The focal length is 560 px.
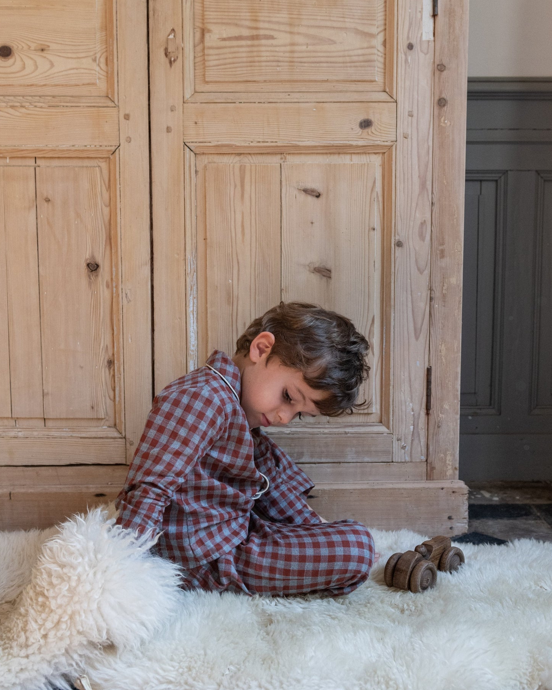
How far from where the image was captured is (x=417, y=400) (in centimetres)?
140

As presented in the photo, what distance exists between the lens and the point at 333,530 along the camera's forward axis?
1.10 m

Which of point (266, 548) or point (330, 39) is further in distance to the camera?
point (330, 39)

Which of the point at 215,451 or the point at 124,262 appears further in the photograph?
the point at 124,262

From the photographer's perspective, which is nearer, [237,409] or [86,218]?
[237,409]

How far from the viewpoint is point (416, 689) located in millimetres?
783

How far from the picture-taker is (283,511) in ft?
4.16

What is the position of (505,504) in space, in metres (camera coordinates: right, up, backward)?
(0.67, -0.47, -1.66)

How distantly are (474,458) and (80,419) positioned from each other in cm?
125

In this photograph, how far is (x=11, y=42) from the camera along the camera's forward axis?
132 centimetres

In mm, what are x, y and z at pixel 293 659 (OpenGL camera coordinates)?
(26, -467, -840)

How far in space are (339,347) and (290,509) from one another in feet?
1.35

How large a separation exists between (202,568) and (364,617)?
307 millimetres

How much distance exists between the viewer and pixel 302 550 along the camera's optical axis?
3.48ft

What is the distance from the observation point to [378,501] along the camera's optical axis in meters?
1.40

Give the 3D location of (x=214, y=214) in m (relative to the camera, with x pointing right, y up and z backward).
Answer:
(-0.15, 0.31, -1.36)

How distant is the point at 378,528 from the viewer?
4.62ft

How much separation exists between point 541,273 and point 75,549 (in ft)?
5.27

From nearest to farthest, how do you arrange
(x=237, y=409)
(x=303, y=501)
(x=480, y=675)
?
(x=480, y=675) → (x=237, y=409) → (x=303, y=501)

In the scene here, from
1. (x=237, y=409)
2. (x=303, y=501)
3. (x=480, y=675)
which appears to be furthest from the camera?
(x=303, y=501)

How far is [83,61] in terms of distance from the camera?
4.35 ft

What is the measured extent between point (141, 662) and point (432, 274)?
40.1 inches

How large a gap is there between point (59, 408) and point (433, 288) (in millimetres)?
963
